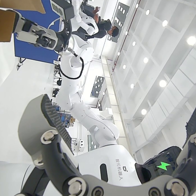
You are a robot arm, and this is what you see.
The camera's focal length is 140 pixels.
closer to camera (the surface at (25, 179) vs the surface at (116, 58)): surface at (25, 179)
the surface at (170, 24)-the surface at (189, 31) closer to camera: surface at (189, 31)
the surface at (163, 77) range from camera (m): 5.79
3D dist the surface at (163, 77) to the surface at (160, 10) (m): 3.50
